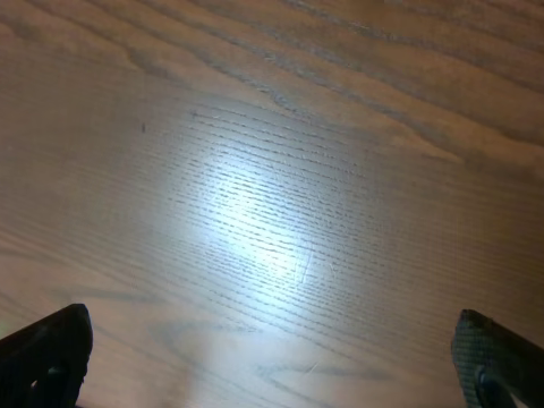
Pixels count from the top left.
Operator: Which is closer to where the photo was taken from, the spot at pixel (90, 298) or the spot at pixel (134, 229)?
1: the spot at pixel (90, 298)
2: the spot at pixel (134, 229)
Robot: 2
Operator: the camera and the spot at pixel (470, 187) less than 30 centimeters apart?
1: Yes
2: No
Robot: 1
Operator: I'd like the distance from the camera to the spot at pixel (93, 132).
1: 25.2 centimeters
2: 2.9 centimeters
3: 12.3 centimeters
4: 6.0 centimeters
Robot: 1
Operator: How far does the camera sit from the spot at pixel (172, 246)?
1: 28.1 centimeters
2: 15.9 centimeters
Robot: 1
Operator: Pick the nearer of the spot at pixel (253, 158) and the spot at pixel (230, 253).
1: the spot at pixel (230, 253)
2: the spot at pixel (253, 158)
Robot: 2
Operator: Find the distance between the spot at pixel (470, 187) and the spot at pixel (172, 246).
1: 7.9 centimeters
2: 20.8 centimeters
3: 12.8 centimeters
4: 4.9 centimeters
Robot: 2
